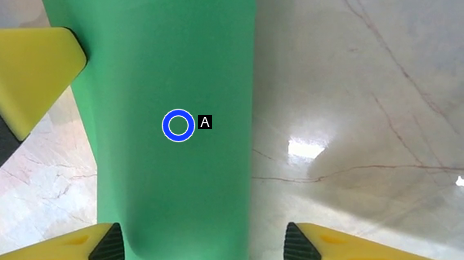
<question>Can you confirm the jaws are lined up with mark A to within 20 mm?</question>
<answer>No</answer>
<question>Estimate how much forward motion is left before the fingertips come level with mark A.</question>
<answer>14 mm</answer>
